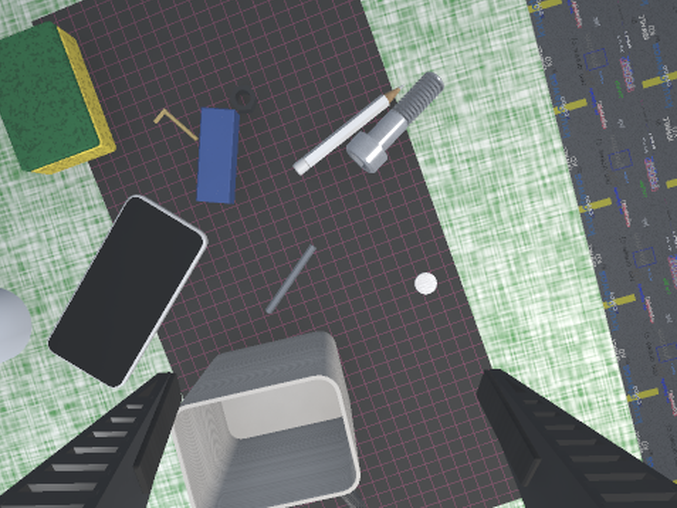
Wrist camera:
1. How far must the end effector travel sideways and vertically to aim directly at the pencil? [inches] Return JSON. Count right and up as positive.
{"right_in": 1.0, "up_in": 1.8}
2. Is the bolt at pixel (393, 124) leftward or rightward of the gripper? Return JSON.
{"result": "right"}
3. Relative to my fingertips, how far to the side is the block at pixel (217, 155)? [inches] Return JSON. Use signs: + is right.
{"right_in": -3.0}
